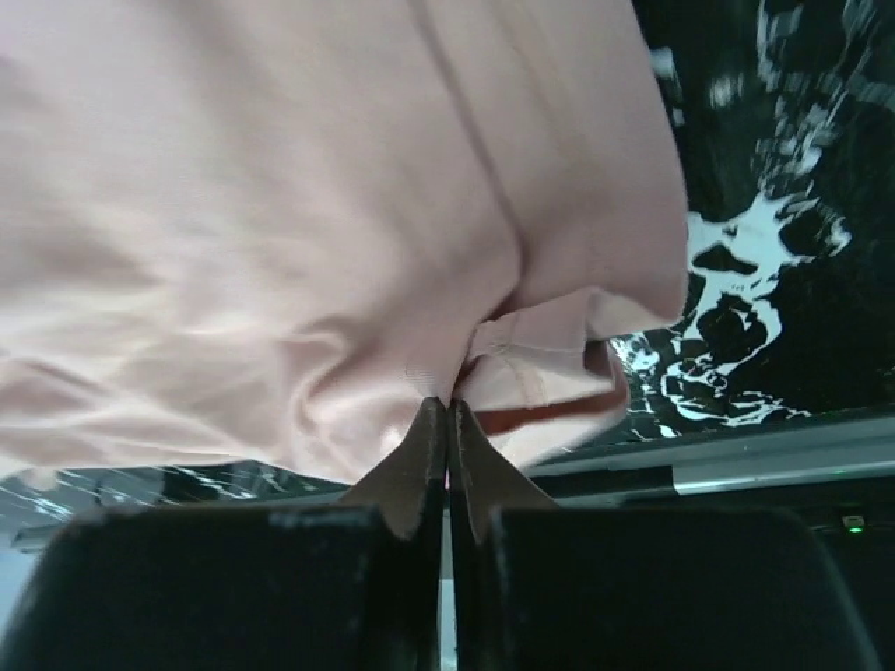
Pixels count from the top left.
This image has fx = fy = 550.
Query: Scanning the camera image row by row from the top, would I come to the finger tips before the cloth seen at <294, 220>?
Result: No.
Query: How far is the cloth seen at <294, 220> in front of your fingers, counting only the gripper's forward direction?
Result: 0.052 m along the approach axis.
